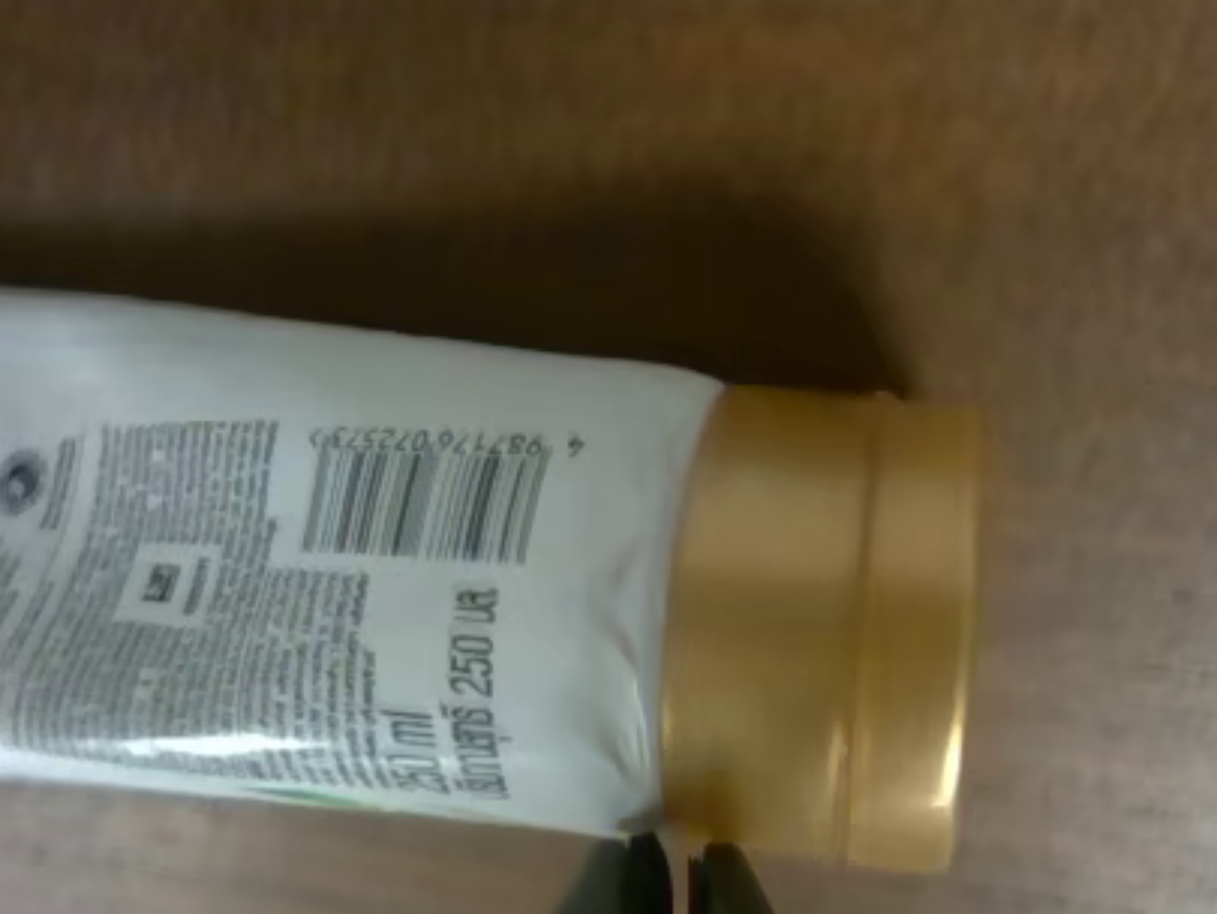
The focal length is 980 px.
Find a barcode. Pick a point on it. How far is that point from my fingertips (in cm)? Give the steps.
Where the fingertips would meet: at (653, 895), depth: about 9.5 cm
Barcode: at (434, 506), depth: about 10.6 cm
Ahead = object depth - fingertip depth = 10.6 - 9.5 = 1.1 cm
Right of the fingertips: about -2.4 cm
Down from the fingertips: about -3.8 cm
Distance = sqrt(ahead^2 + right^2 + down^2) = sqrt(1.1^2 + (-2.4)^2 + (-3.8)^2) = 4.6 cm
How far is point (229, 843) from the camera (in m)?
0.166
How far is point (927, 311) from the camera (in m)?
0.117
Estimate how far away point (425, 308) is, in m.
0.129
